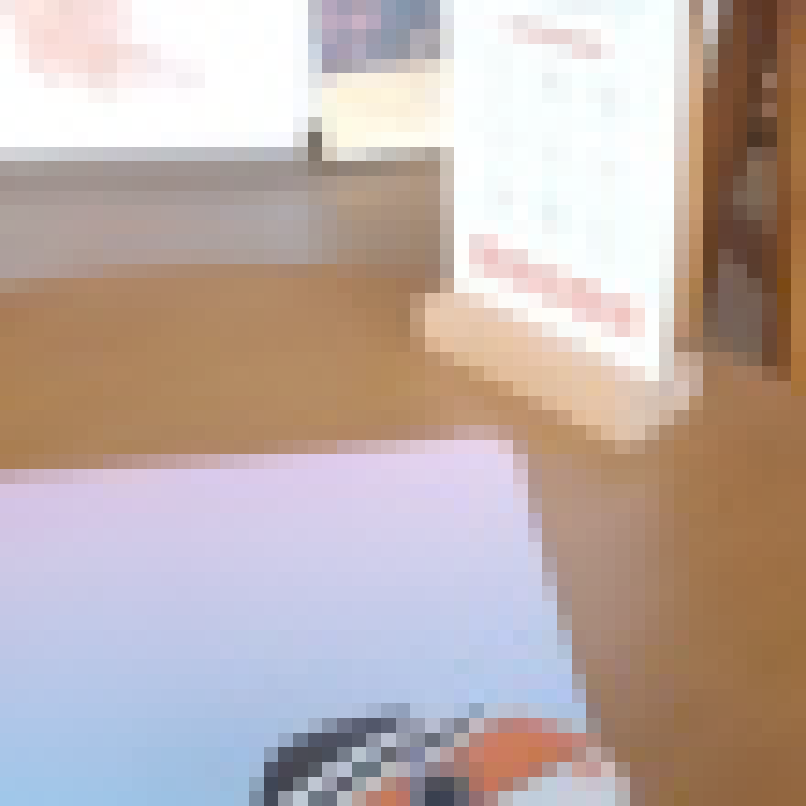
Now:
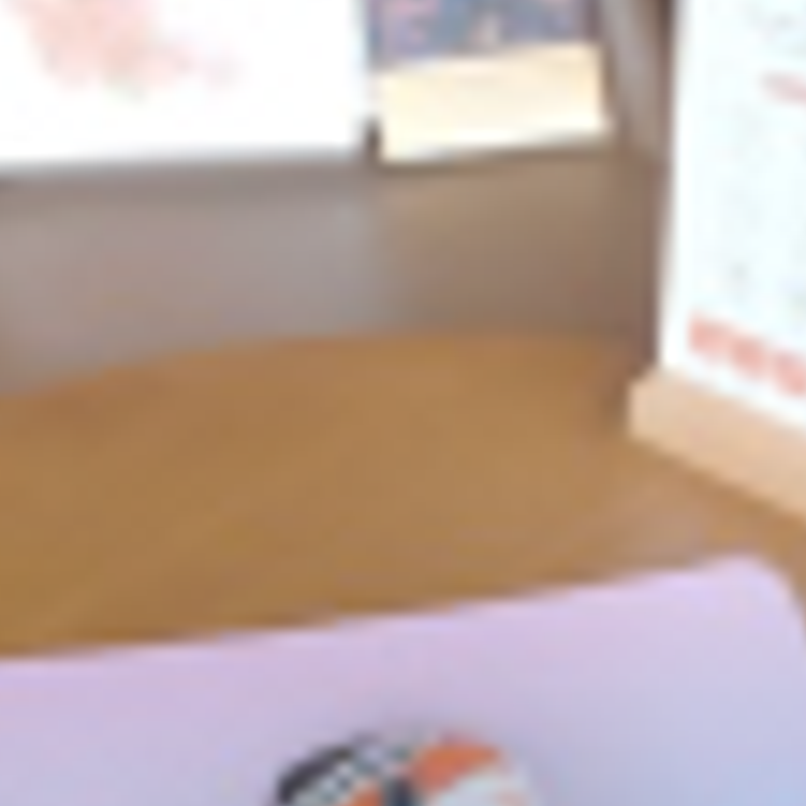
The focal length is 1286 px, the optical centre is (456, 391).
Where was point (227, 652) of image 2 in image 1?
[40, 485]
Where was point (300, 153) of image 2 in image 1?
[252, 151]
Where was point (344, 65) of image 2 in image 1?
[295, 74]
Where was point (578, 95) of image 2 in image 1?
hidden
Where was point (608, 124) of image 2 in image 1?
hidden
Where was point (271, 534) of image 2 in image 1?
[100, 406]
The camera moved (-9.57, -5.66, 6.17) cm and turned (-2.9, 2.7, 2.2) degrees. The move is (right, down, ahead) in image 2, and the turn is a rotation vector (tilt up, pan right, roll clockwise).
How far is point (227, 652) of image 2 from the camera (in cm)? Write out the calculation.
Same point in image 1: (40, 485)
Lens distortion: too large to triangulate
Estimated depth ≈ 35.1 cm
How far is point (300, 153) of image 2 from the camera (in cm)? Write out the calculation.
Same point in image 1: (252, 151)
Lens distortion: small
With the camera's turn undone = (252, 151) rotated by (2.9, -2.7, -2.2) degrees = (176, 90)
Shift in x = 176 - 300 = -124 px
Pixels from centre = 176 - 456 = -280 px
Depth = (focal length * move right - pixels from centre * move ahead) / shift = (1286 * (-9.57) - (-280) * 6.17) / (-124) = (-12307.02 - (-1727.6)) / (-124) = -10579.42 / (-124) = 85.3 cm
